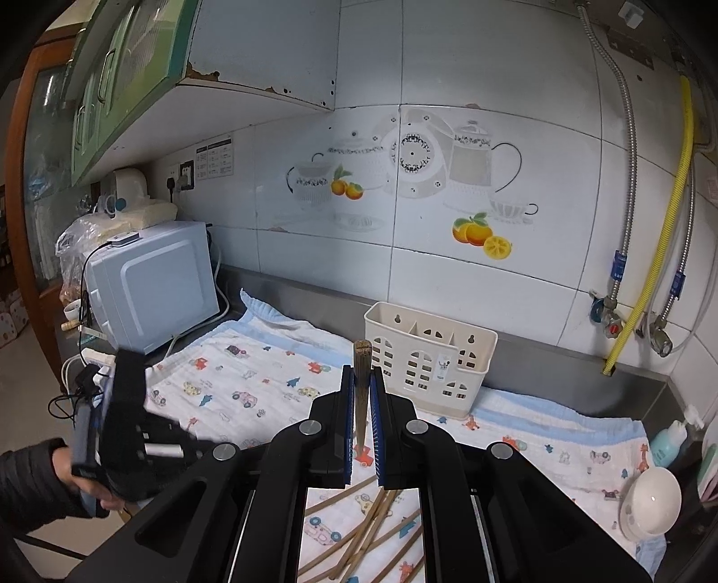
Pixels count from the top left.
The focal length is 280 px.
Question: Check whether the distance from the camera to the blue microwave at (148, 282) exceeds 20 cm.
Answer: yep

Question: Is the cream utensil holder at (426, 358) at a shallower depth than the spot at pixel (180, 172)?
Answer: yep

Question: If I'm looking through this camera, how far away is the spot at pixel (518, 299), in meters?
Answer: 0.403 m

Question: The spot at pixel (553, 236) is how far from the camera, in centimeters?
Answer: 33.7 cm

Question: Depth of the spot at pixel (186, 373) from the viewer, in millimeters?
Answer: 464 mm

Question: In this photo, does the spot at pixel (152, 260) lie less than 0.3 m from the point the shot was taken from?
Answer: nope

